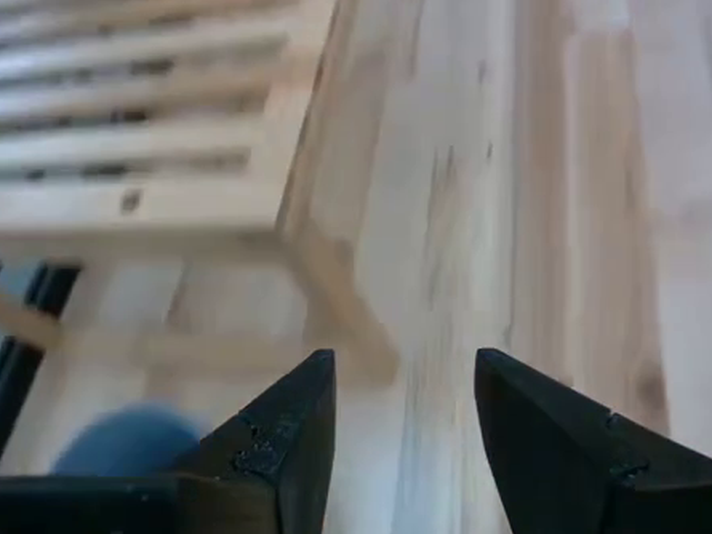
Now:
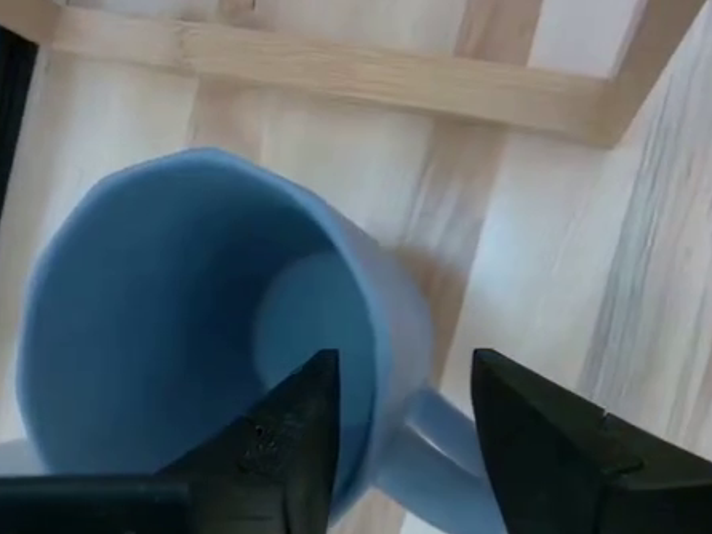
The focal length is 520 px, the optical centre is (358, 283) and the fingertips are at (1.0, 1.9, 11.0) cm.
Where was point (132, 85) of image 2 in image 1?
[105, 373]
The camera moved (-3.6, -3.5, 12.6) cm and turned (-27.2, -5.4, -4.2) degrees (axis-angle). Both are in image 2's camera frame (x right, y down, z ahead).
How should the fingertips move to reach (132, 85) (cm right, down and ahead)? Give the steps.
Same point in image 1: (105, 373)
Lens distortion: small
Without the rotation = (105, 373) rotated by (27.2, 5.4, 4.2) degrees = (158, 104)
Parallax in x = 158 − 132 = 26 px
Pixels from centre = 158 − 358 = -200 px
Depth = (focal length × move right − pixels from centre × move ahead) / parallax = (520 × (-3.6) − (-200) × 12.6) / 26 = (-1872 − (-2520)) / 26 = 648 / 26 = 24.9 cm
Right of the camera ≈ -11.0 cm
Down from the camera ≈ -9.6 cm
Offset = (right, down, depth) − fingertips = (-11.0, -9.6, 24.9) − (1.0, 1.9, 11.0) = (-12.0, -11.5, 13.9) cm
Would the fingertips close on that exact spot? no
